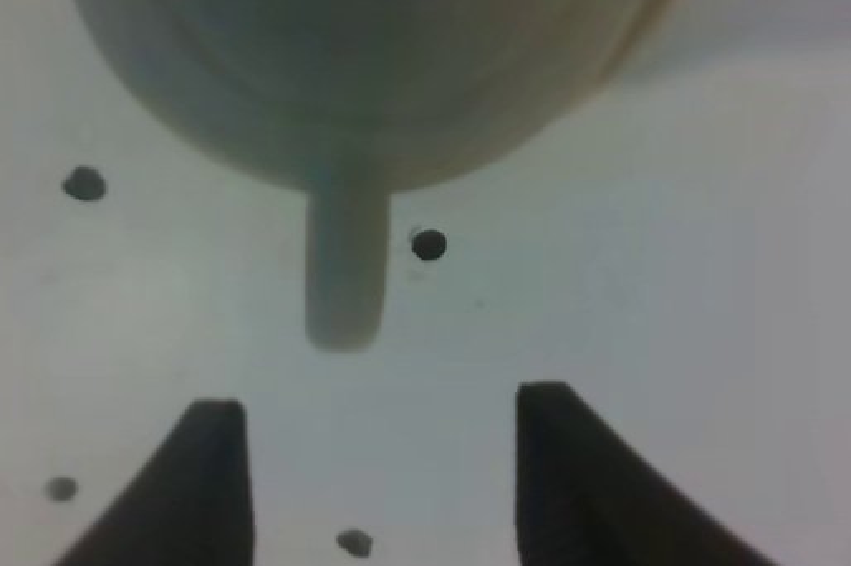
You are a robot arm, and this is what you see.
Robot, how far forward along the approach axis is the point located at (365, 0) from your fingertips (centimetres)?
9.1 cm

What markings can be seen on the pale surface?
The pale surface has a few scattered dark, roundish spots on it.

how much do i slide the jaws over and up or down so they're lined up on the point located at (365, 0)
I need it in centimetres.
Right by 0.6 cm / up by 3.2 cm

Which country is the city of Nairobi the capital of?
Nairobi is the capital of Kenya.

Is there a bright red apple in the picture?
No, there is no bright red apple in view.

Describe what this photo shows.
A blurry, rounded greyish object with a short stub sticking out of it is seen above a pale surface with dark spots, with two dark gripper fingers at the bottom edge.

